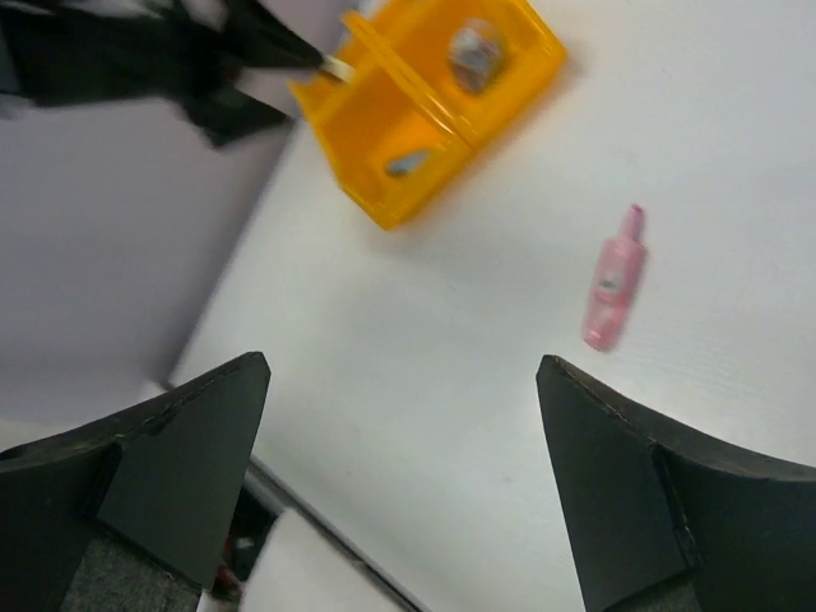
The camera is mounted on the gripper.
What would you say the width of the pink marker at (621, 258) is? Answer: 1.2 in
Please tell me the depth of the pink marker at (621, 258) as seen from the camera. Answer: 14.2 in
